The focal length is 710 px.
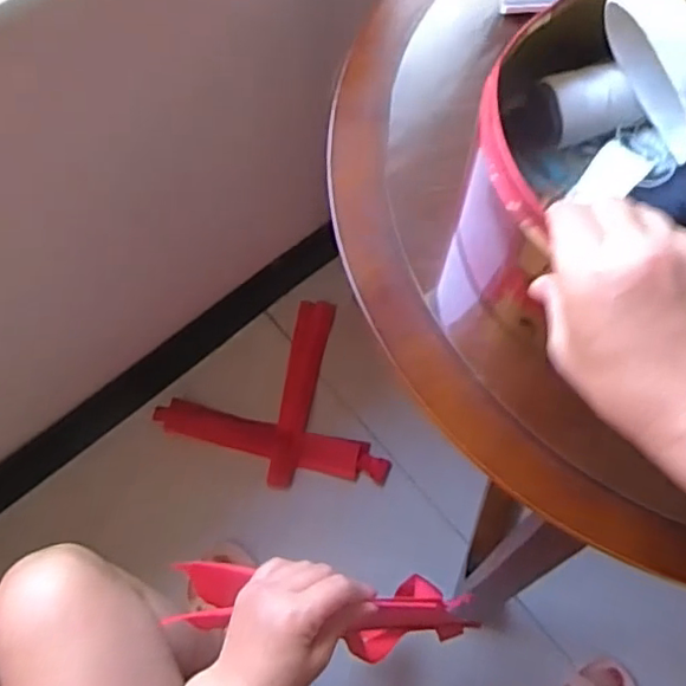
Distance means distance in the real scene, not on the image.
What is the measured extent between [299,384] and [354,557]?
0.845 ft

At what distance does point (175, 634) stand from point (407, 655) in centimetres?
41.2

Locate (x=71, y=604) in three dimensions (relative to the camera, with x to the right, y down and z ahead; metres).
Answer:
(-0.205, 0.198, 0.539)

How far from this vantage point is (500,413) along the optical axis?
0.428 m

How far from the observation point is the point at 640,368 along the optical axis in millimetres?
281

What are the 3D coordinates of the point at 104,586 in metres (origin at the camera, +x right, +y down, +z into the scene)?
(-0.189, 0.192, 0.563)

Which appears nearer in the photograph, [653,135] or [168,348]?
[653,135]

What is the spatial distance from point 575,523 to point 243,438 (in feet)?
2.189

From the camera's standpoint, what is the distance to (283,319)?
3.544ft

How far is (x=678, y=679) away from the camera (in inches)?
35.88

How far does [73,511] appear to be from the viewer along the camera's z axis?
96.9 centimetres

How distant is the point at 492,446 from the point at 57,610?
35.5cm

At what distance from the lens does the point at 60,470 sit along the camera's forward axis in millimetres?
995

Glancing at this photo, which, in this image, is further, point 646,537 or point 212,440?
point 212,440

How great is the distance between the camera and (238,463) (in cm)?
100.3

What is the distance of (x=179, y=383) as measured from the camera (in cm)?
103.7

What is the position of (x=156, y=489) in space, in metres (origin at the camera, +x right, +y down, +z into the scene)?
(-0.258, 0.203, 0.985)

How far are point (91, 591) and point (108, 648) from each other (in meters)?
0.045

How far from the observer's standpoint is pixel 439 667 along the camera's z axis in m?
0.919

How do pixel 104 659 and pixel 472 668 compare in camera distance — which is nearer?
pixel 104 659

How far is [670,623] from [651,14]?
32.05 inches

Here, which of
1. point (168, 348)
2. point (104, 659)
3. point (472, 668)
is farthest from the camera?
point (168, 348)

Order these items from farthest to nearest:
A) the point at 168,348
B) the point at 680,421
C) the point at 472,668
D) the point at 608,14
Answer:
1. the point at 168,348
2. the point at 472,668
3. the point at 608,14
4. the point at 680,421
